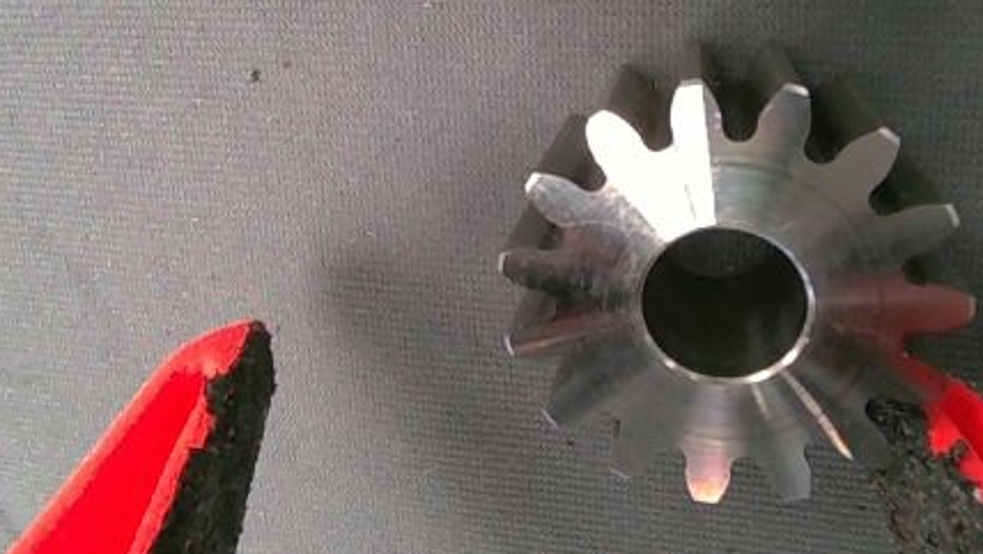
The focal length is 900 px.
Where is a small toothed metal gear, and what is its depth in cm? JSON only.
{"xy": [726, 299], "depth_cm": 9.4}
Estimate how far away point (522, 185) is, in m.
0.106
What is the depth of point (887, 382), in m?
0.083
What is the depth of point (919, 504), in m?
0.083
